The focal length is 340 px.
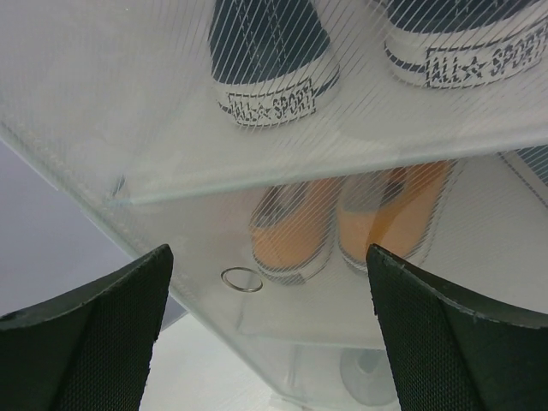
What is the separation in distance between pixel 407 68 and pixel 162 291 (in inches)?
5.37

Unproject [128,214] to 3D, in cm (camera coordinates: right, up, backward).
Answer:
(-8.0, -0.5, -18.6)

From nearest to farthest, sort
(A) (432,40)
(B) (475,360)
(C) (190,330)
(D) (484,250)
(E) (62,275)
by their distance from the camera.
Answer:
(B) (475,360)
(A) (432,40)
(D) (484,250)
(E) (62,275)
(C) (190,330)

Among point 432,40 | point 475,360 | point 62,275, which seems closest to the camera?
point 475,360

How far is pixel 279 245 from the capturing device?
255 mm

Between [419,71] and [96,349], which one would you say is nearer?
[96,349]

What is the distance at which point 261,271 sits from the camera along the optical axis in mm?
265

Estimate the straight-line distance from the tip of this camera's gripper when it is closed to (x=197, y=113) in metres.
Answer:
0.077

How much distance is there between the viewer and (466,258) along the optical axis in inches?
9.28

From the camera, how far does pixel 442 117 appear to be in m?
0.130

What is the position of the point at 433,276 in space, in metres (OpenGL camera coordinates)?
(0.051, -0.022, -0.106)

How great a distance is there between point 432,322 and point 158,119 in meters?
0.150

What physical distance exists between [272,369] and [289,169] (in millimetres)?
249

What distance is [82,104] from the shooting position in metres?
0.159

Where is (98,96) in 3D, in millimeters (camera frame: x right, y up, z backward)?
(-85, 54, -162)

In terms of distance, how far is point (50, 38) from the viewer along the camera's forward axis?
5.77 inches

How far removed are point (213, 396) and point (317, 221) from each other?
0.280 metres

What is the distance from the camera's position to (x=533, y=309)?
0.200m

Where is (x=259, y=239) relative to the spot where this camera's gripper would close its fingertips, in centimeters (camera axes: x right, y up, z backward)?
(-0.8, -0.4, -10.4)

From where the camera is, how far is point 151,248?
20.2 centimetres

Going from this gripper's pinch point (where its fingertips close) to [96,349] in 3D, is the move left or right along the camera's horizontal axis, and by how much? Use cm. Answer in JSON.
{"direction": "left", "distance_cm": 4.3}

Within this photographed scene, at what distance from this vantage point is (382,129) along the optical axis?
13.8 cm

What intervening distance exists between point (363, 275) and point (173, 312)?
36.2cm

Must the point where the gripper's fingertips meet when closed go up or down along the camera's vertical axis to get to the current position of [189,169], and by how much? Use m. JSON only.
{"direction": "up", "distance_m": 0.038}

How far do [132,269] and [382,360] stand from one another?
0.768 feet

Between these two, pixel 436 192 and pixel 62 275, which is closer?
pixel 436 192
